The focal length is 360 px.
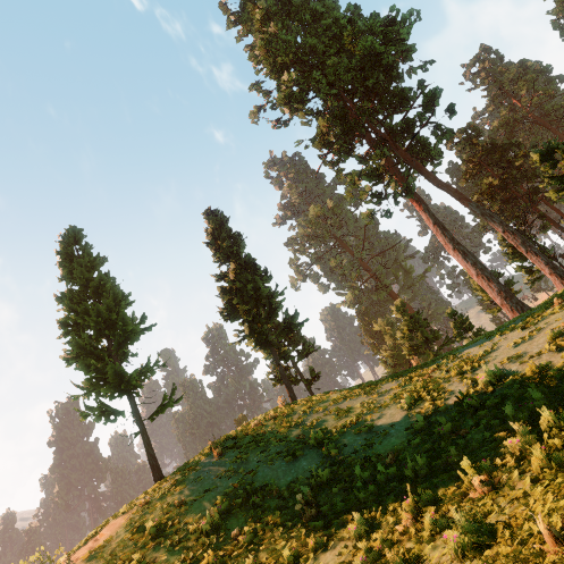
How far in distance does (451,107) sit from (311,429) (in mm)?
26844

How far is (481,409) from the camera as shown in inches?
389

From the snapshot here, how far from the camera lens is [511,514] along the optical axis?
5.15 m

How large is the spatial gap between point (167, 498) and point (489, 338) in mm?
14341

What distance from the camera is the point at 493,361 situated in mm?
12729

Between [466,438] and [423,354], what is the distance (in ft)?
93.3

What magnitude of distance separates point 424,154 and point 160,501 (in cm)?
3218

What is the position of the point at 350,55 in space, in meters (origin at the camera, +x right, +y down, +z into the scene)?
(5.38, -18.53, 29.75)

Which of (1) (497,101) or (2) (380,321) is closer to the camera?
(2) (380,321)

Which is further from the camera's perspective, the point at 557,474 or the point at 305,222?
the point at 305,222

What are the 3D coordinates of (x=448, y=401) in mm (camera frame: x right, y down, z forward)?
(5106, 3679, 11894)

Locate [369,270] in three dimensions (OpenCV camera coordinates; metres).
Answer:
(14.84, -2.12, 64.86)

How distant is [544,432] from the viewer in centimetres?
711

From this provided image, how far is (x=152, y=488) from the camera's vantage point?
15723mm

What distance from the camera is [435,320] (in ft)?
249

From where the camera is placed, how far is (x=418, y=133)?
93.8ft

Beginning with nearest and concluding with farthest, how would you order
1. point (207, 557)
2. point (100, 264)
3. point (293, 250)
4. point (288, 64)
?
point (207, 557), point (100, 264), point (288, 64), point (293, 250)

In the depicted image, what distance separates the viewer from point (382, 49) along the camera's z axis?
27.3m

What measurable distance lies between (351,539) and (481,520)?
12.5ft

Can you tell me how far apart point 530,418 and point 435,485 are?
2.42m

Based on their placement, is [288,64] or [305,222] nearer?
[288,64]

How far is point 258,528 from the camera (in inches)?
415

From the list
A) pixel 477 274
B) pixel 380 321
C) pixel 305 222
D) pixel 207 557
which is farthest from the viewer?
pixel 305 222
